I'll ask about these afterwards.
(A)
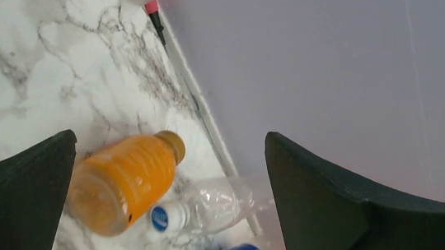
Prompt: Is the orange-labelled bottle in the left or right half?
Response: Left

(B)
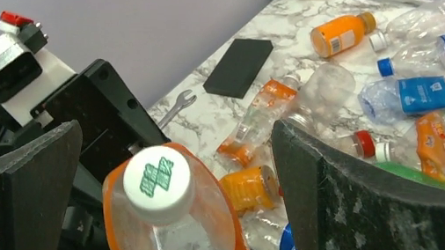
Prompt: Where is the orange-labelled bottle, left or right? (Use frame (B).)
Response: Right

